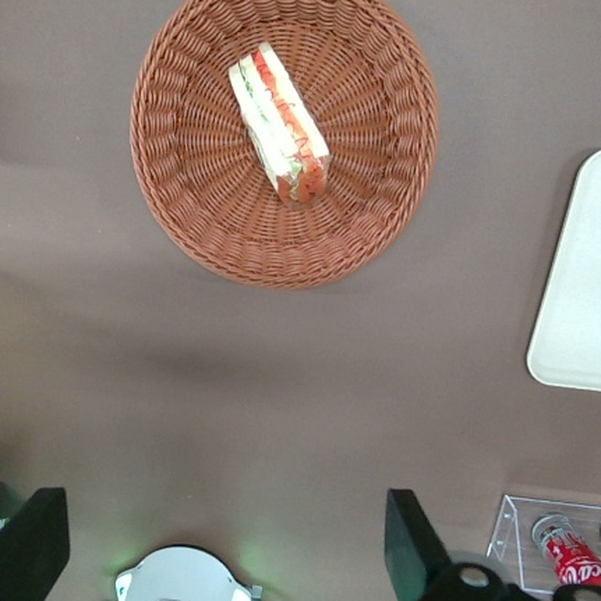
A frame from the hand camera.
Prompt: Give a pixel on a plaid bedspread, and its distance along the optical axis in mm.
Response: I can't see the plaid bedspread here.

